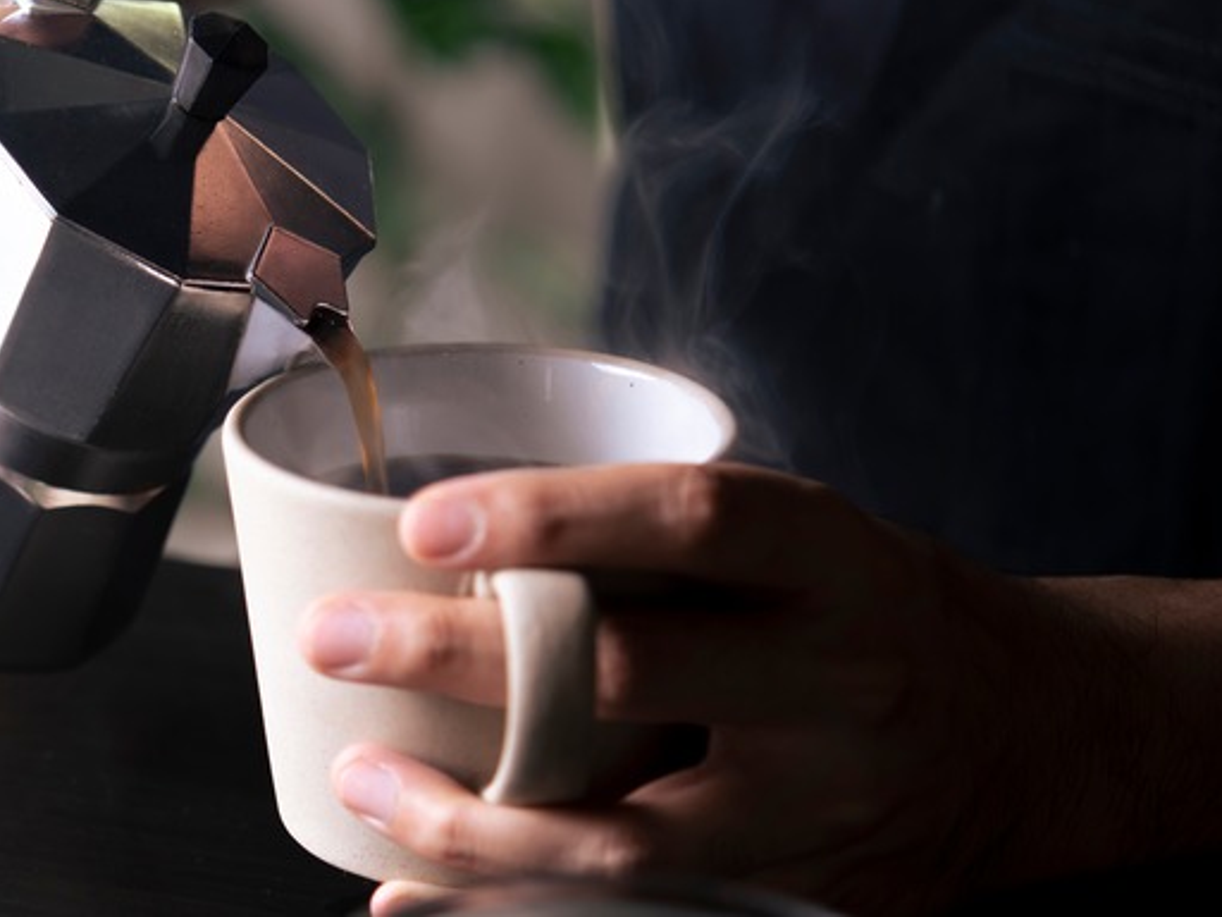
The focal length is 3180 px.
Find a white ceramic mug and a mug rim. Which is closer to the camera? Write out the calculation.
White ceramic mug: at (366, 555), depth ~ 53.0 cm
Mug rim: at (480, 352), depth ~ 59.5 cm
Compare the depths: 53.0 < 59.5
Closer: white ceramic mug
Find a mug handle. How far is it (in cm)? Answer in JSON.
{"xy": [545, 686], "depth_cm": 50.2}
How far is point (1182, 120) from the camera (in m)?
0.849
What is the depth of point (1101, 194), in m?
0.870
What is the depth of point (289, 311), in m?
0.566
